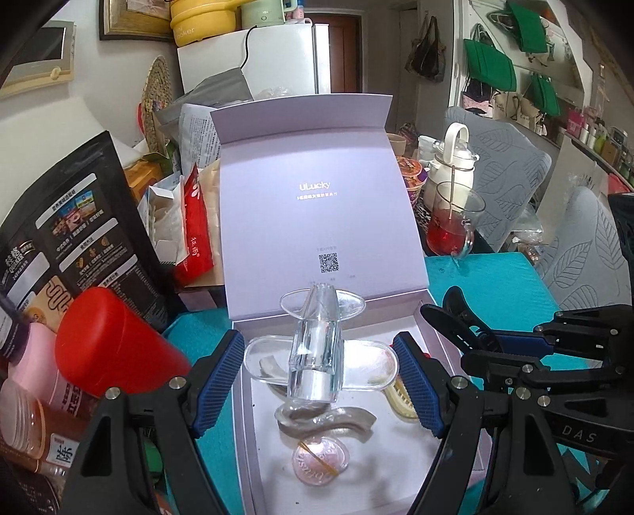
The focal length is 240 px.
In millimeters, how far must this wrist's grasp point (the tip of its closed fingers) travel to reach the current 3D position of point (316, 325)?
29

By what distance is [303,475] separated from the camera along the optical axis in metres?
0.168

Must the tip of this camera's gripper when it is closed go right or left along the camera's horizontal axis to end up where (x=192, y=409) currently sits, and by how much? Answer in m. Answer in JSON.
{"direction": "left", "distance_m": 0.039}

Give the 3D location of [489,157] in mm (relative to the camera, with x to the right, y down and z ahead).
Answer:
(524, -336, 538)

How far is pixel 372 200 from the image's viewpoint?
0.268m

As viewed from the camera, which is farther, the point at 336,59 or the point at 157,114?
the point at 336,59

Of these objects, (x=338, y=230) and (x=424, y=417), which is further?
(x=338, y=230)

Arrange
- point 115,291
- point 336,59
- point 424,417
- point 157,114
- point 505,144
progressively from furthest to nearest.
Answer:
point 336,59
point 505,144
point 157,114
point 115,291
point 424,417

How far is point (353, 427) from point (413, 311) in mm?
163

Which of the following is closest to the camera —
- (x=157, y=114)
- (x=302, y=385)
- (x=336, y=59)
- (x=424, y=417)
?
(x=424, y=417)

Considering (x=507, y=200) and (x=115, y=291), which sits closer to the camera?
(x=115, y=291)

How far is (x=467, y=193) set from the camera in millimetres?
334

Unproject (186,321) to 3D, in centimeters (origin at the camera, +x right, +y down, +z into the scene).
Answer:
(-17.6, 7.3, 29.5)

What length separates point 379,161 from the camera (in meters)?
0.278

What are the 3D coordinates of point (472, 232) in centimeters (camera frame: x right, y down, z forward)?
(22.9, -5.2, 29.9)

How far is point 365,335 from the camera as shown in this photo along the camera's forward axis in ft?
0.926

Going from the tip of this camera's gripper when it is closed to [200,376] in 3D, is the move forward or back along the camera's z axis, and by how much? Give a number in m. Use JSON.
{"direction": "back", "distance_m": 0.054}

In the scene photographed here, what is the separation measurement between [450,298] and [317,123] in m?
0.257

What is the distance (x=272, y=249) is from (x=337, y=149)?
5.87 inches

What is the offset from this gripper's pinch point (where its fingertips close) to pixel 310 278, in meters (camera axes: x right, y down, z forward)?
(-0.005, -0.025, 0.119)

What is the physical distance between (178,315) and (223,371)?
0.264 metres

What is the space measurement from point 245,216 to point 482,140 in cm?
75.7

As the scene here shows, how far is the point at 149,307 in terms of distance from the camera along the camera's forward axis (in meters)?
0.243

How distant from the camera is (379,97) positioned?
0.785 ft

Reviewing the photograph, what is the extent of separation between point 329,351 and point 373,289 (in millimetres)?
165

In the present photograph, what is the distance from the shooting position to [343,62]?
2.606 metres

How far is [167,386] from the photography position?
0.220ft
